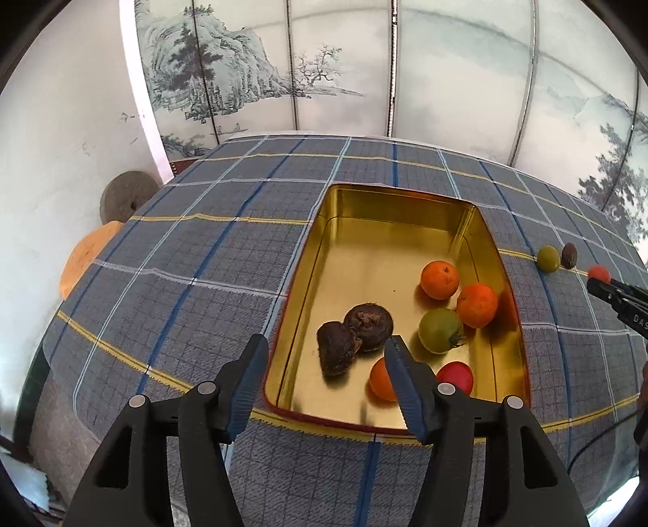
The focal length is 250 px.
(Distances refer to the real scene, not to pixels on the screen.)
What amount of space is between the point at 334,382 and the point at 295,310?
2.48 inches

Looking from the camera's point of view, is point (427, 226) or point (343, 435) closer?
point (343, 435)

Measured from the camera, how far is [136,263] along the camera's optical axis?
0.269m

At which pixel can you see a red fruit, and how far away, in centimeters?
(456, 376), 14.5 centimeters

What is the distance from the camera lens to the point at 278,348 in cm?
15.1

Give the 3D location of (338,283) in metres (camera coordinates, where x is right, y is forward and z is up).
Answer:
(0.013, 0.234, -0.010)

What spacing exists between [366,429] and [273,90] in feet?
4.126

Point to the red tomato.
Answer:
[600, 274]

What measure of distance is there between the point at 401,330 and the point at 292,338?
0.091 meters

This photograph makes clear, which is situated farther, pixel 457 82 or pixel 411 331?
pixel 457 82

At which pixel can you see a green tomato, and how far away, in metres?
(440,330), 0.167 metres

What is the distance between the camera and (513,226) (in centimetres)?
29.3

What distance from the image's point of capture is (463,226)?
0.858 feet

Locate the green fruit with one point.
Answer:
(549,258)

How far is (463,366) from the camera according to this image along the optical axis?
0.149 meters

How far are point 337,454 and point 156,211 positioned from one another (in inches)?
17.11

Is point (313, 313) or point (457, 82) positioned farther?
point (457, 82)

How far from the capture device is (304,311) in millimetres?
212

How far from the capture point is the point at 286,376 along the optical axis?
171 mm

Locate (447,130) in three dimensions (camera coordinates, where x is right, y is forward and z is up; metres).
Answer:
(0.437, 0.698, 0.509)

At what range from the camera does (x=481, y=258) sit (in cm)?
22.3

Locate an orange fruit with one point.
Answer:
(382,379)
